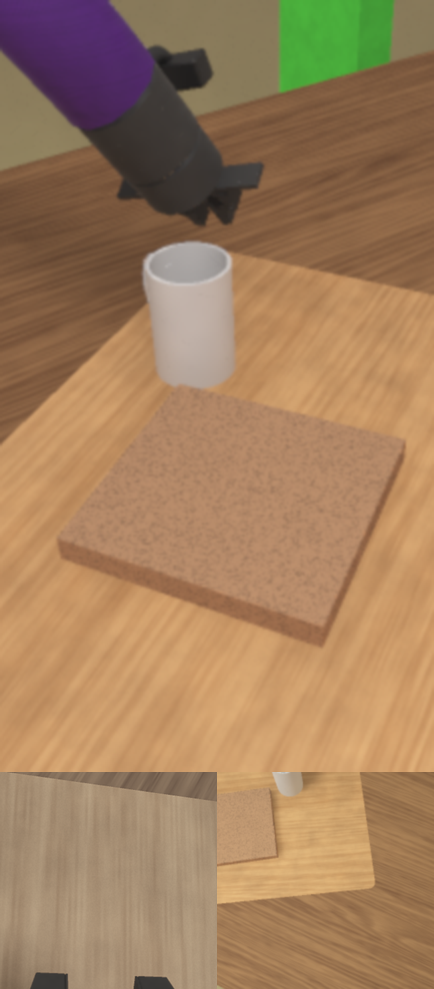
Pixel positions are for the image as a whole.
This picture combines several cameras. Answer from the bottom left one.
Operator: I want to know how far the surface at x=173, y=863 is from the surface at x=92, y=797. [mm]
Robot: 63 millimeters
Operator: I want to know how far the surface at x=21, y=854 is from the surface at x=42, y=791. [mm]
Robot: 39 millimeters
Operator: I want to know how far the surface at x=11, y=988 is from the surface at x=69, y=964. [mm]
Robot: 33 millimeters
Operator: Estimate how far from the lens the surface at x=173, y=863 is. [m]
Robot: 0.233 meters
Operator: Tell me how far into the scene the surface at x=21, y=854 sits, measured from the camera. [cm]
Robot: 19.8 centimeters
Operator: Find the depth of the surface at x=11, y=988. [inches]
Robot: 7.3 inches
